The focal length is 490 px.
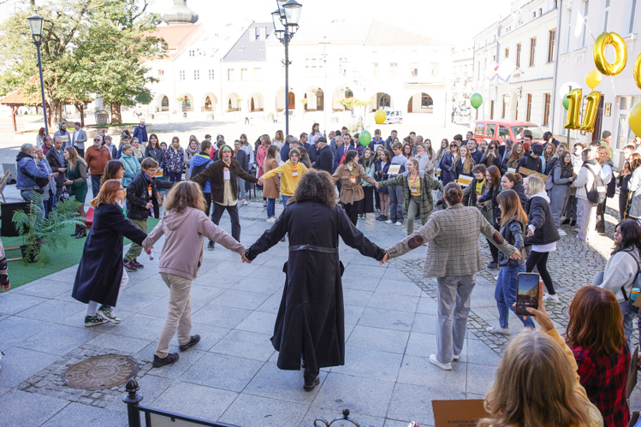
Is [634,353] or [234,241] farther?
[234,241]

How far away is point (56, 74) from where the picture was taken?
1214 inches

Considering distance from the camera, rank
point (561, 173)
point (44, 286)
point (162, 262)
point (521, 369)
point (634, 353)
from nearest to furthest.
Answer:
point (521, 369) < point (634, 353) < point (162, 262) < point (44, 286) < point (561, 173)

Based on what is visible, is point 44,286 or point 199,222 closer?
point 199,222

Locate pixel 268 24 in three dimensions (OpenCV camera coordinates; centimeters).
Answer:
(-733, -2649, 6904)

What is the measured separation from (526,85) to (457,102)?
41.3 metres

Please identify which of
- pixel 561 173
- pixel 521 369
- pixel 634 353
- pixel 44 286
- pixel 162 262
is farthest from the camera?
pixel 561 173

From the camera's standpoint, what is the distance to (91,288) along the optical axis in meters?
5.67

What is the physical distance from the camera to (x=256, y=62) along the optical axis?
6417 cm

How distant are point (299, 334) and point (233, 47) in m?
66.7

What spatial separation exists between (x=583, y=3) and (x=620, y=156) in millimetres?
8550

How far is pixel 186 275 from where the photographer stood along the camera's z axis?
4992mm

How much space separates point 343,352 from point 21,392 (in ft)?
9.88

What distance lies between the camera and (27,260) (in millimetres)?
8192

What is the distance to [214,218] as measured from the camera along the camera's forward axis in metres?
8.99

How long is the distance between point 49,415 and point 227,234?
225cm

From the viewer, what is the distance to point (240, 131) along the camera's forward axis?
133ft

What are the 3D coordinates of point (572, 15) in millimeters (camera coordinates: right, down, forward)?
(11465, -9015, 22761)

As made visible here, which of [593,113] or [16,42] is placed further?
[16,42]

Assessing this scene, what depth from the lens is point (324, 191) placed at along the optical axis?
4466mm

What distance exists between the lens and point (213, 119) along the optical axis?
55889mm

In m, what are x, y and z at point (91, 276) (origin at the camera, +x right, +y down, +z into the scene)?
(-2.65, 0.73, 5.68)

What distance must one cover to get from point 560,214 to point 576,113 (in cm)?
293
